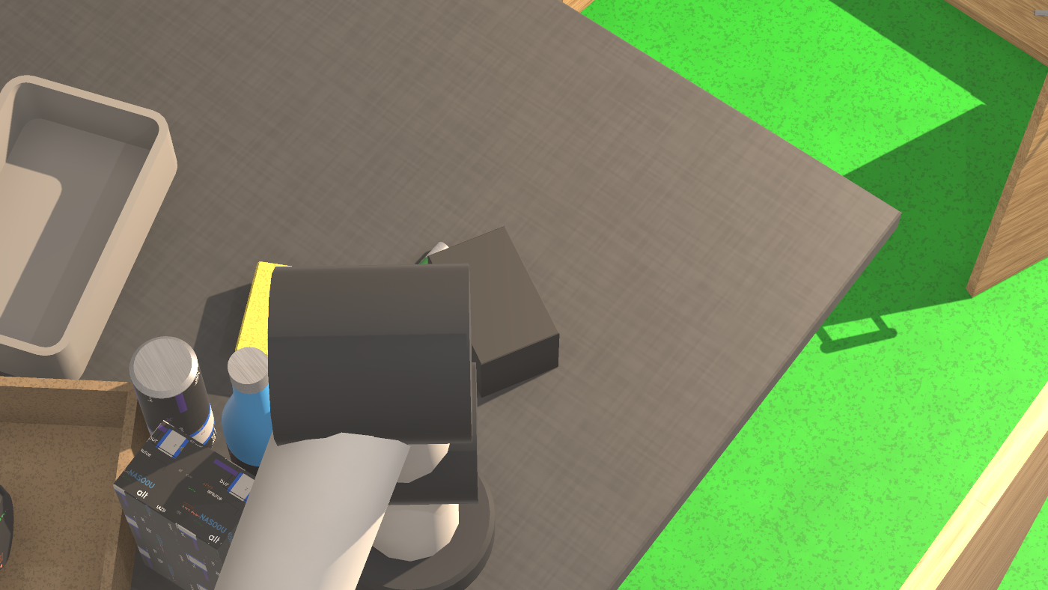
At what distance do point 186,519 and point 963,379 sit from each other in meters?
1.34

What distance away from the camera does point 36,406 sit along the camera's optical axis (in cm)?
185.0

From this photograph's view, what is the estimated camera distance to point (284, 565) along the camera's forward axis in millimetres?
1306

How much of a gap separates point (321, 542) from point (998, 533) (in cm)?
75.4

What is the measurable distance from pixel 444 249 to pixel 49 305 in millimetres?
341

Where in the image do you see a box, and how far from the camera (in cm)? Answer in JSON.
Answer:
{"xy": [183, 506], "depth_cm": 167.1}

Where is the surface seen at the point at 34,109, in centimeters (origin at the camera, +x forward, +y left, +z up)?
(200.3, 43.0, 16.2)

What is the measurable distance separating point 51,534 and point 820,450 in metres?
1.15

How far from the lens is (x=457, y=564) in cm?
179.1

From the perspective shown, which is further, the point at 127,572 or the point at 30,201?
the point at 30,201

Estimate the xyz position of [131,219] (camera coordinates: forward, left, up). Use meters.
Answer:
(1.913, 0.329, 0.063)

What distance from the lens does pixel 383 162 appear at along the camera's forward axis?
2.00m

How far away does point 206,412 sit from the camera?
5.979ft

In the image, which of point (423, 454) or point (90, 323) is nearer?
point (423, 454)

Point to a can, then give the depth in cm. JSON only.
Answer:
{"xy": [172, 388], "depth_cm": 175.1}

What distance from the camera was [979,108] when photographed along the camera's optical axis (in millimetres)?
2939

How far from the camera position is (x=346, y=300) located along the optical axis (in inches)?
49.94

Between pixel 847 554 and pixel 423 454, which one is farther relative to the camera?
pixel 847 554

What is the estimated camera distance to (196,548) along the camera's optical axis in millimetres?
1688
